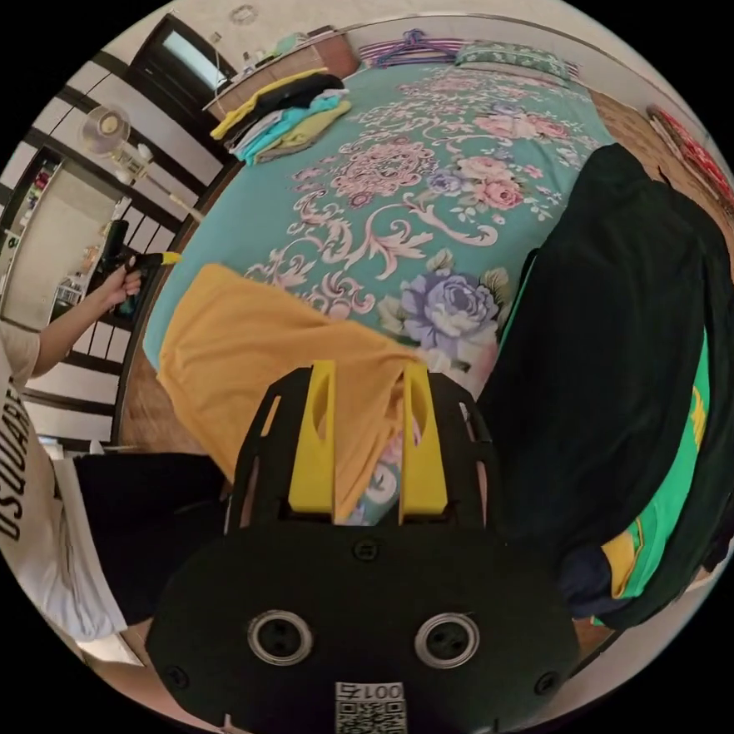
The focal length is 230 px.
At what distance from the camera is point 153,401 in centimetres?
145.6

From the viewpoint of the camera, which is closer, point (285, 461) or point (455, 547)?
point (455, 547)

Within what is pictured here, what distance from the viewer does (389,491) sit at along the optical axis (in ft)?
0.775

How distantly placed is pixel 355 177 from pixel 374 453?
18.89 inches

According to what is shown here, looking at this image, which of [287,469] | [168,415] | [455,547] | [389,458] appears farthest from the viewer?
[168,415]

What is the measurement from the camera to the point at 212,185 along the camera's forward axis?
1.694 m

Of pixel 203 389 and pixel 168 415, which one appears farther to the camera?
pixel 168 415

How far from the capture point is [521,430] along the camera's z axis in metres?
0.169

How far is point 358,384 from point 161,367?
18.42 inches

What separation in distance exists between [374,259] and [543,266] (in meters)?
0.218

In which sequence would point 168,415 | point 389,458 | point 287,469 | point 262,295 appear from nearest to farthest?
point 287,469 → point 389,458 → point 262,295 → point 168,415

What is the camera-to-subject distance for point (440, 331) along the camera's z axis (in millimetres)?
263

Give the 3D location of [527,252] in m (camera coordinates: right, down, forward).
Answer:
(0.213, -0.151, 0.245)

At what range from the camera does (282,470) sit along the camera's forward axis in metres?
0.067

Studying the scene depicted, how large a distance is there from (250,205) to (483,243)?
1.837 ft

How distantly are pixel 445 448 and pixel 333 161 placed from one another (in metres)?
0.614

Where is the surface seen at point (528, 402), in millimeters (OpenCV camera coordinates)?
(137, 30, 171)

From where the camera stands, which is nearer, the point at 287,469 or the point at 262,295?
the point at 287,469

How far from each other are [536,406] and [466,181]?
361 mm

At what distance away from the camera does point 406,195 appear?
32.2 centimetres

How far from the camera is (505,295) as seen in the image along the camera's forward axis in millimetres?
246

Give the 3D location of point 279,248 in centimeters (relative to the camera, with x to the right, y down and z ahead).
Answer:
(-16.4, -22.1, 38.7)

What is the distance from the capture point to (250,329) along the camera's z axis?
1.091 ft
